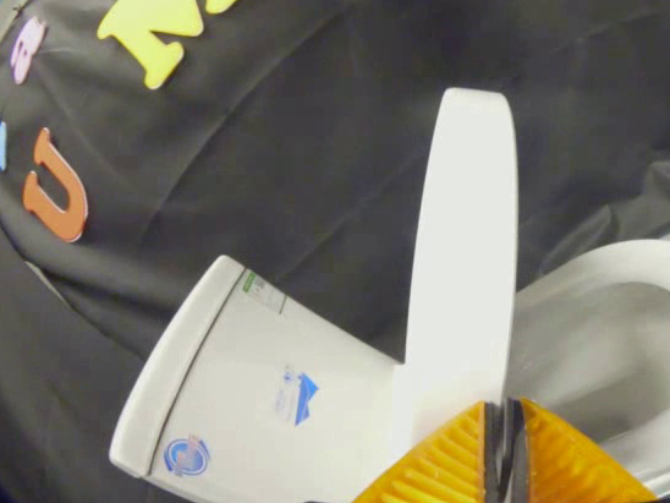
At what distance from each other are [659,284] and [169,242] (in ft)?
3.70

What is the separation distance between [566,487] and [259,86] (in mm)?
907

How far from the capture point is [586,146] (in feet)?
2.52

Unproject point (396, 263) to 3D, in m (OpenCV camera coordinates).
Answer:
(0.167, 0.038, 1.057)

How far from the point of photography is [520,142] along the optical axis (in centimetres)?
81.1

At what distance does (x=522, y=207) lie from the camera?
907mm

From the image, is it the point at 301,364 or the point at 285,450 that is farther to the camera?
the point at 301,364

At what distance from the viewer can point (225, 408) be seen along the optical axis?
1.271 ft

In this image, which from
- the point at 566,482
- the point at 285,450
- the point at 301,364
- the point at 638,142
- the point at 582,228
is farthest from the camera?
the point at 582,228

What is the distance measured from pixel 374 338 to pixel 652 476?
104.6 cm

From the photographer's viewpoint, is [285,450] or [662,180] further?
[662,180]

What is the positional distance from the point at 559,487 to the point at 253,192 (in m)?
0.95

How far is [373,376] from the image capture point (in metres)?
0.57

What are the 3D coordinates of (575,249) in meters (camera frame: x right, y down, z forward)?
(0.637, -0.007, 0.914)

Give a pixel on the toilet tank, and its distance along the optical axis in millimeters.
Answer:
(246, 391), 422 millimeters

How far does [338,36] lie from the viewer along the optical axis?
0.72 meters

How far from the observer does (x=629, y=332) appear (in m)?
0.36

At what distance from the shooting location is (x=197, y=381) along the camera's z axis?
388 mm
